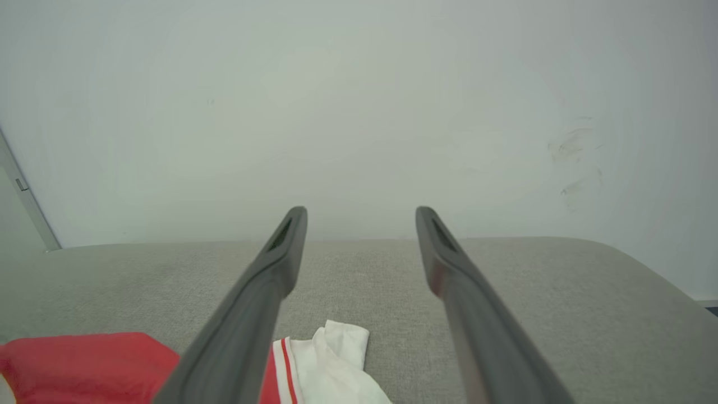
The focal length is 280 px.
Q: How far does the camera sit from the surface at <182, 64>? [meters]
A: That's 0.564m.
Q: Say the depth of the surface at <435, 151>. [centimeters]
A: I'd say 56.8cm.
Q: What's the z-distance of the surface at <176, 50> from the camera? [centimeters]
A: 55.5cm.
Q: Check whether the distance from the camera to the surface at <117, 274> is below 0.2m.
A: No
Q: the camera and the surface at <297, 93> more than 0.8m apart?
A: No
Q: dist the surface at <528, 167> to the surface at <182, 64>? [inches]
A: 29.6in
